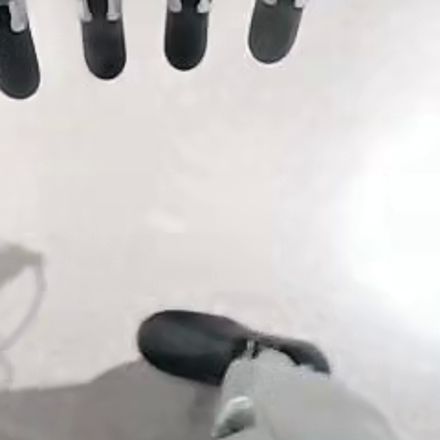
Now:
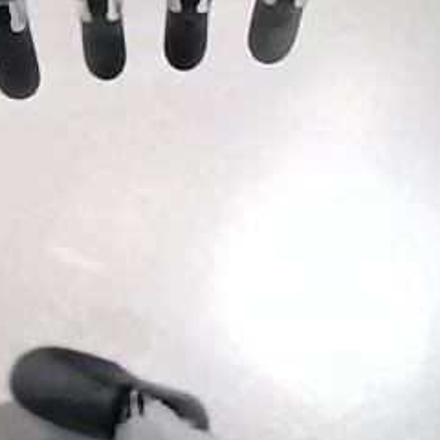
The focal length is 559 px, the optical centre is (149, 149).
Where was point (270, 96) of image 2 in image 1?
[345, 36]
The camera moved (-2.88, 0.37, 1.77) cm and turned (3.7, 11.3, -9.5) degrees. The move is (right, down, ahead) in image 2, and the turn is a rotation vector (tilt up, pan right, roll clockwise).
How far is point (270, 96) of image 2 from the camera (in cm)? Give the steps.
Match in image 1: (345, 36)
Lens distortion: small
Corrected for the turn = (345, 36) rotated by (-3.7, -11.3, 9.5) degrees = (239, 101)
Disparity in x = 239 - 270 = -31 px
Pixels from centre = 239 - 149 = 90 px
Depth = (focal length · move right - pixels from centre · move ahead) / disparity = (559 · (-2.88) - 90 · 1.77) / (-31) = (-1609.92 - 159.3) / (-31) = -1769.22 / (-31) = 57.1 cm
